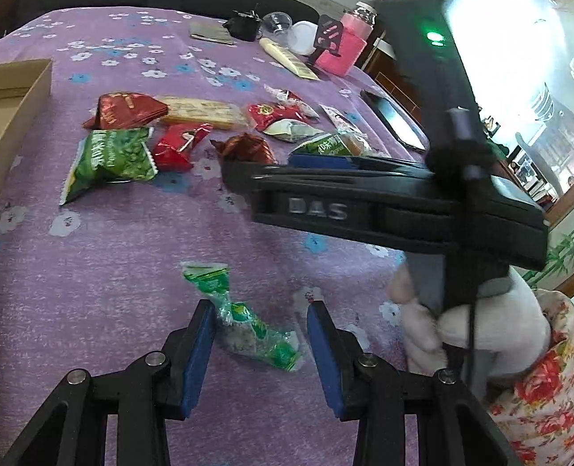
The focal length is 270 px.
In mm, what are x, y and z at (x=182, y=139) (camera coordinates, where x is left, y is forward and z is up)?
(70, 167, 64)

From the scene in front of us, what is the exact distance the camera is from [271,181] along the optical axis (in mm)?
109

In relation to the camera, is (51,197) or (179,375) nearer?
(179,375)

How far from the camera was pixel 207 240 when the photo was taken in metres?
0.151

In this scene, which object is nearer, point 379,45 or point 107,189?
point 107,189

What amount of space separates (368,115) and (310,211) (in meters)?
0.383

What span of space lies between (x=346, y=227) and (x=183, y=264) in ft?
0.285

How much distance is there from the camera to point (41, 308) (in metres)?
0.084

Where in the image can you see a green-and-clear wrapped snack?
(247, 321)

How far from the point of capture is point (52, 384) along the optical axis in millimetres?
68

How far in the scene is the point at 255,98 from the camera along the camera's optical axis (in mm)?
288

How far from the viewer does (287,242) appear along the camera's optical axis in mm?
177

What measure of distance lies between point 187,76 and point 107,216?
218mm

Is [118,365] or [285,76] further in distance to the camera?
[285,76]

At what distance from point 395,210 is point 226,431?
0.369 ft

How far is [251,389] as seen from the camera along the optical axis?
0.111 meters

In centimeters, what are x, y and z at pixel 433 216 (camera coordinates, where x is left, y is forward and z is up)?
(-5.0, 8.3, 0.6)

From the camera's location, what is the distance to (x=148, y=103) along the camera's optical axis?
0.158 meters
